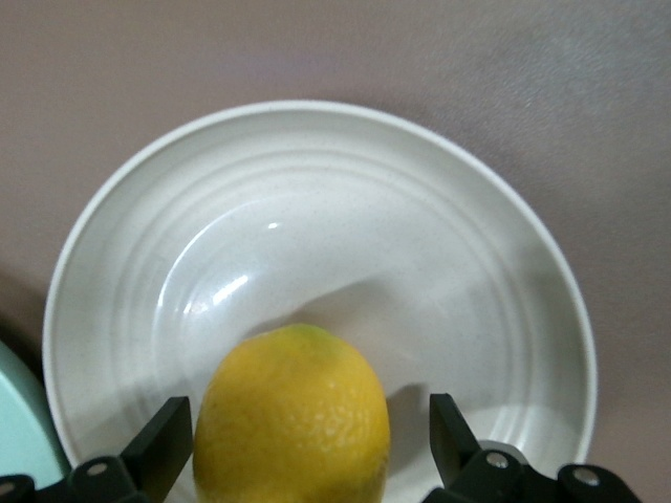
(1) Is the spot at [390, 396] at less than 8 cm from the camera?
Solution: No.
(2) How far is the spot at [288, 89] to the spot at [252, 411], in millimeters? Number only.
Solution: 112
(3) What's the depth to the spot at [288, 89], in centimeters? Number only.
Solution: 15.0
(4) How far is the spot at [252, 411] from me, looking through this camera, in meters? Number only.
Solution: 0.116
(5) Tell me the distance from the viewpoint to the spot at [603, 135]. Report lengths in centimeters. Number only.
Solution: 13.9
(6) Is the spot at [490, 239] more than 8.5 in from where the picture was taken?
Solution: No.
